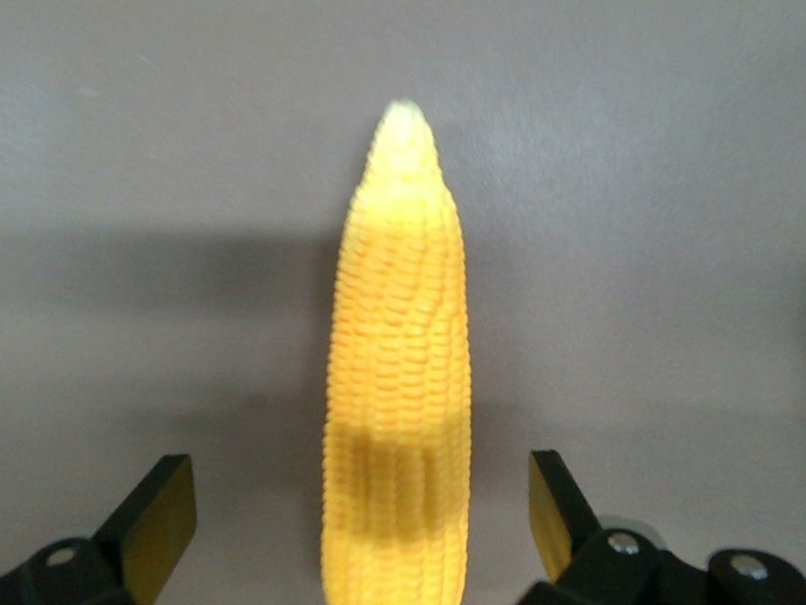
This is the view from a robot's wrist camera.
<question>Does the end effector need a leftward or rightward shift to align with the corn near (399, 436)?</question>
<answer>right</answer>
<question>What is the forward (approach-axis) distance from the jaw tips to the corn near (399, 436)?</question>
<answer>roughly 0.4 inches</answer>
